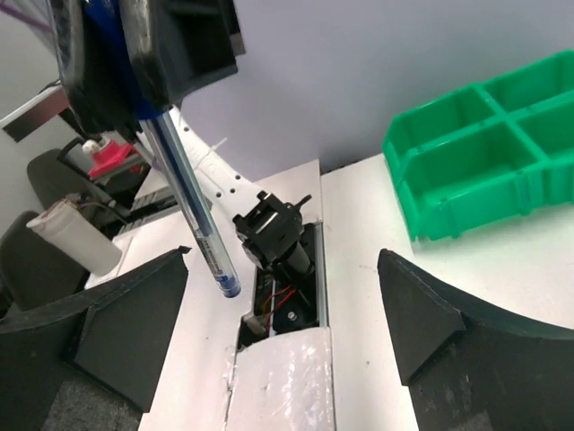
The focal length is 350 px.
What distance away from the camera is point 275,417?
1.354 feet

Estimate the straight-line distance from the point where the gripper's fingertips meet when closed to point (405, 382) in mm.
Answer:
66

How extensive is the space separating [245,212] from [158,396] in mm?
309

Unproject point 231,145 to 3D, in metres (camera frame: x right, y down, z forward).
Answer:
(-0.133, -0.144, 0.746)

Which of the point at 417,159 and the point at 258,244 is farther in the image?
the point at 417,159

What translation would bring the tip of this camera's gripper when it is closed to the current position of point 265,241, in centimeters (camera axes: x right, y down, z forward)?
(-3.2, 1.8, 30.5)

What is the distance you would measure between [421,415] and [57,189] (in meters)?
2.827

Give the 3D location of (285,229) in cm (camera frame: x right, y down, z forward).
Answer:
(-1.2, 2.2, 46.6)

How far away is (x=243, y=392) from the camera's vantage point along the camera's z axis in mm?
455

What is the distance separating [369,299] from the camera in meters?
0.475

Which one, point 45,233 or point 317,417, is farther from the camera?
point 45,233

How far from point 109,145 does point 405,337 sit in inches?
57.28

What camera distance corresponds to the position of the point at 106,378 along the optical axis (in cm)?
8.7

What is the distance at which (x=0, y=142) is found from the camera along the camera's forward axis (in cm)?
221.2

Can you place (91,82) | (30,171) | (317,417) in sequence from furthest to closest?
(30,171), (317,417), (91,82)

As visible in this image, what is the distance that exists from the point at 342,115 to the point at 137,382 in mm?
652

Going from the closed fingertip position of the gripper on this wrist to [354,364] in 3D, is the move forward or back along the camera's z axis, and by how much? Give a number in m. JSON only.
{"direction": "forward", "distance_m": 0.272}

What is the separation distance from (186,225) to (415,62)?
0.588 metres

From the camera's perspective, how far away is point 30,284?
5.009 feet

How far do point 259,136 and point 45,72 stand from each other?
1945 millimetres

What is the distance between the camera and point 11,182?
224.7 cm

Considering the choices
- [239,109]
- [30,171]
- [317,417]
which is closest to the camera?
[317,417]

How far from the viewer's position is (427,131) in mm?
621

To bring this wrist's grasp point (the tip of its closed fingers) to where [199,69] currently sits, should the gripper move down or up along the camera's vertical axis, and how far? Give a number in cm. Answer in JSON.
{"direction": "up", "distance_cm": 7.1}

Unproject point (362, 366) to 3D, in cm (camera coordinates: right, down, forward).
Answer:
(8.0, 18.2, 41.4)

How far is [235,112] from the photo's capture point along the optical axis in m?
0.695
